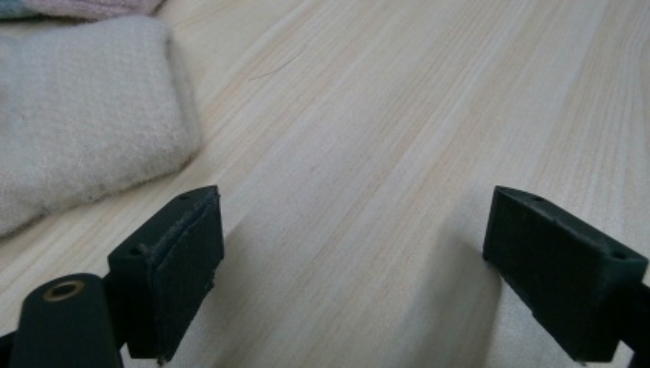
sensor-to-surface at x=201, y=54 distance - 144 millimeters
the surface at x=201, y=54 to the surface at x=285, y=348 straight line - 122 millimeters
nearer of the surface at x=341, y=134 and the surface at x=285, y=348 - The surface at x=285, y=348
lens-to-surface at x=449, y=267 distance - 103 millimeters
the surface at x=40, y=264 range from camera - 103 millimeters
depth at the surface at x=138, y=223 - 109 millimeters
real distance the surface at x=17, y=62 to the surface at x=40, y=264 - 76 millimeters
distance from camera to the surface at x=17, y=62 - 121 millimeters
